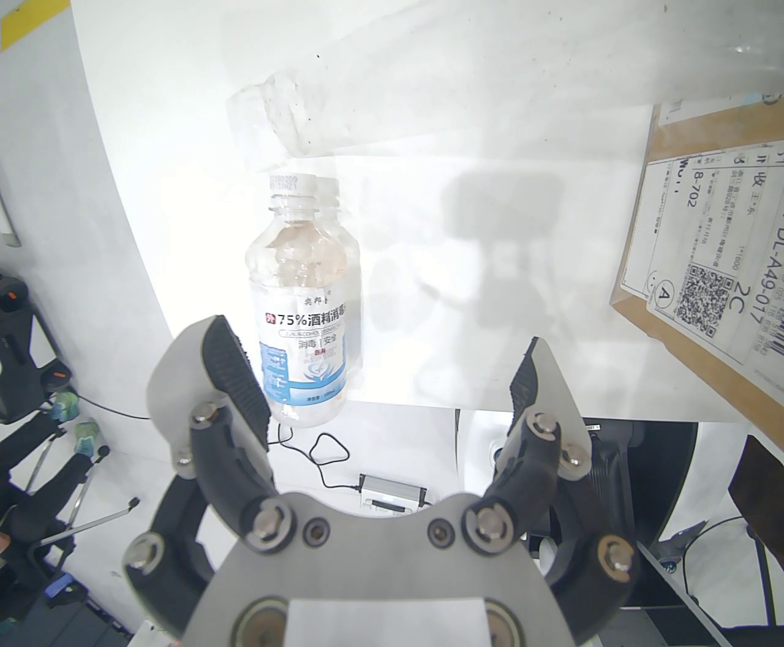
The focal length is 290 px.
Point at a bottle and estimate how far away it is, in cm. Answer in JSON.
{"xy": [295, 263], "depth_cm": 18.1}
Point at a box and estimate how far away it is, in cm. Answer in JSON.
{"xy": [701, 282], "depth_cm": 11.7}
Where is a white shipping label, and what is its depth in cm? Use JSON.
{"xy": [682, 230], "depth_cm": 12.9}
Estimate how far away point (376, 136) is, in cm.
18.6
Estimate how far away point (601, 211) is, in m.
0.178
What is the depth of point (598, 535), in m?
0.065
